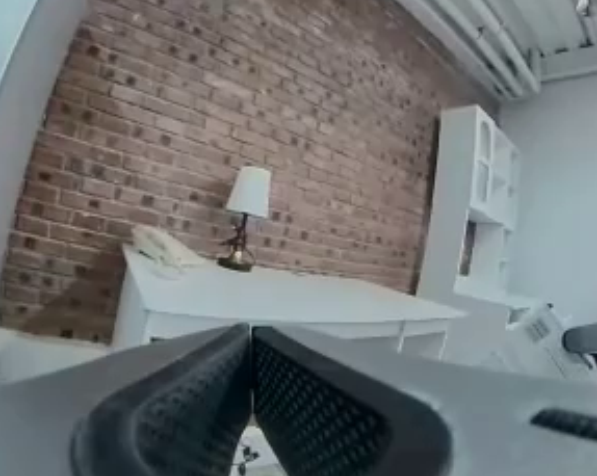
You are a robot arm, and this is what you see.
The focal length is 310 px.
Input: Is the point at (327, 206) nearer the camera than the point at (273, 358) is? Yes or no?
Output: No
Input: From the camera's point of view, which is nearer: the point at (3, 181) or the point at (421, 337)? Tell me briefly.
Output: The point at (3, 181) is closer to the camera.
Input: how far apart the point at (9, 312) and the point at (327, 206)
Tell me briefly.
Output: Roughly 137.9 cm.
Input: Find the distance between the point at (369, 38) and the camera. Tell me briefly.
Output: 156.4 cm from the camera.
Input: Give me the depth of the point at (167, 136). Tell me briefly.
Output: Around 102.0 cm.
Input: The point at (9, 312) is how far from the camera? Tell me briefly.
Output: The camera is 79.1 cm from the point at (9, 312).
